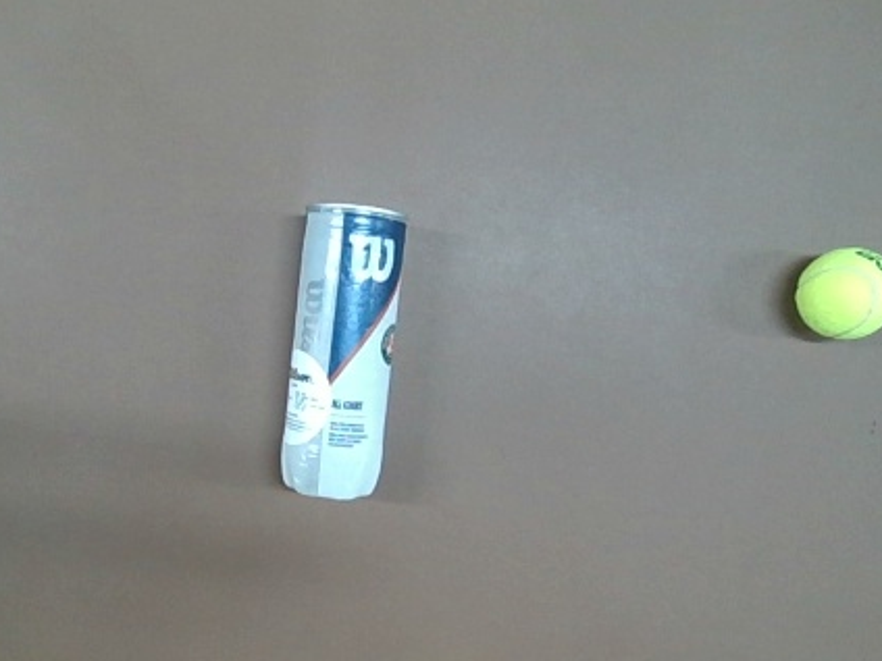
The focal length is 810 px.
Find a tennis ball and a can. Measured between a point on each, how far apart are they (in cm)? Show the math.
Tennis ball: at (847, 296), depth ~ 57.3 cm
Can: at (348, 292), depth ~ 56.1 cm
Difference across the image ~ 35.8 cm
Depth difference = 57.3 - 56.1 = 1.2 cm
Total distance = sqrt(difference across the image**2 + depth difference**2) = sqrt(35.8**2 + 1.2**2) = 35.8 cm
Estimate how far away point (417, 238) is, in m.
0.63
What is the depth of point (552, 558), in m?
0.65
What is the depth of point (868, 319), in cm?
57.2
